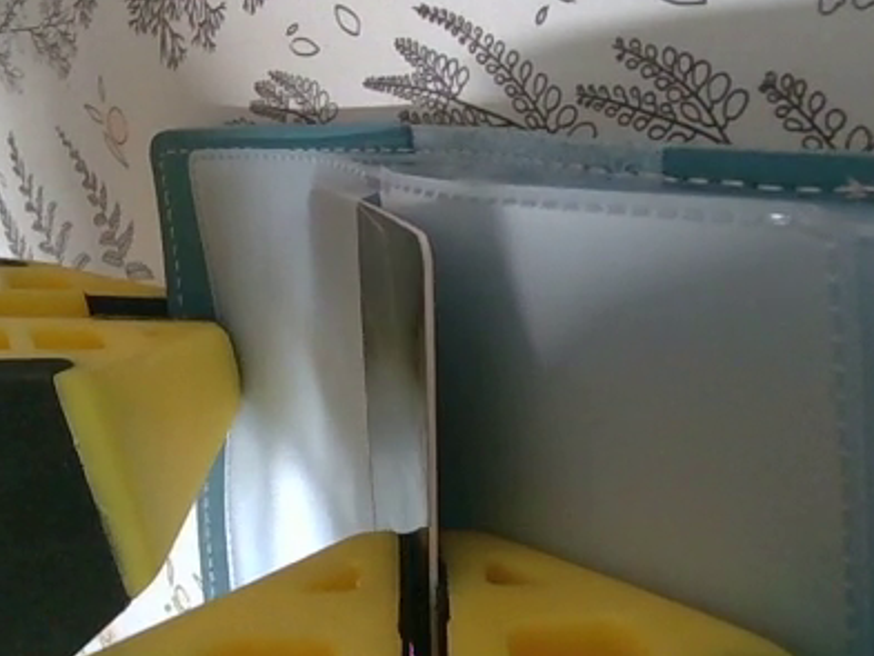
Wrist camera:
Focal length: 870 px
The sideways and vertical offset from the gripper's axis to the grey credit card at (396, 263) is 3 millimetres to the left and 26 millimetres up.
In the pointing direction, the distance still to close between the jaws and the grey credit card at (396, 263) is 21 millimetres.
